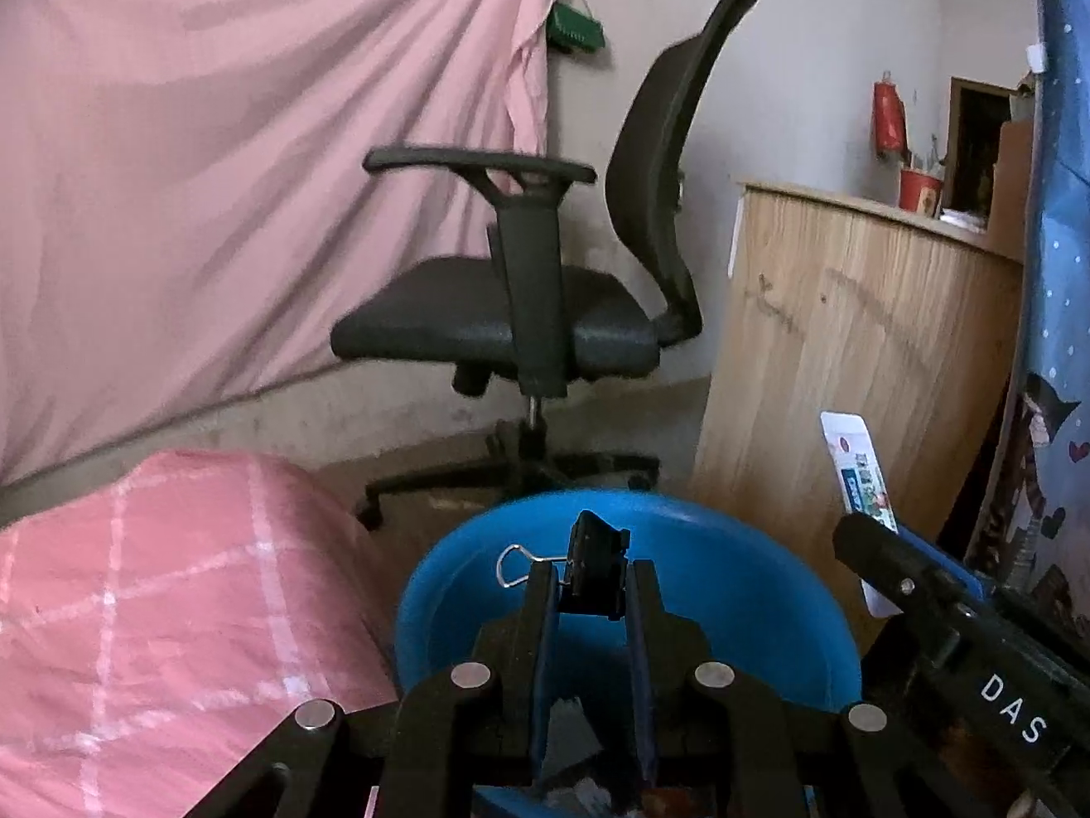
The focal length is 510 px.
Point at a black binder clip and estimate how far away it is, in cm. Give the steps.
Position in the image: (596, 560)
Endpoints: (590, 615), (604, 520)
Size in pixels = √((604 - 590)² + (615 - 520)²) = 96 px
Actual size ≈ 2.5 cm
Distance from the camera = focal length · actual size / size in pixels = 510 · 2.5 / 96 = 13.3 cm
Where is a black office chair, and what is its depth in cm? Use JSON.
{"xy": [551, 303], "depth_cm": 51.3}
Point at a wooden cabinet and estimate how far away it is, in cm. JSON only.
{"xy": [857, 353], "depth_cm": 53.9}
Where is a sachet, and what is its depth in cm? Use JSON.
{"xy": [861, 477], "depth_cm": 17.0}
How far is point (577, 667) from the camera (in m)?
0.43
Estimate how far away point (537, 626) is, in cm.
9.2
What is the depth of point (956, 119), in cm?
221.8
